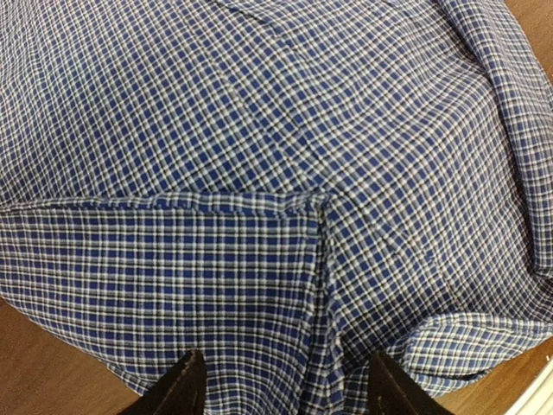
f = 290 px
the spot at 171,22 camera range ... 12.4 centimetres
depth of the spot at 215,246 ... 12.1 centimetres
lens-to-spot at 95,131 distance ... 12.0 centimetres
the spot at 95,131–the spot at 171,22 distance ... 7.0 centimetres
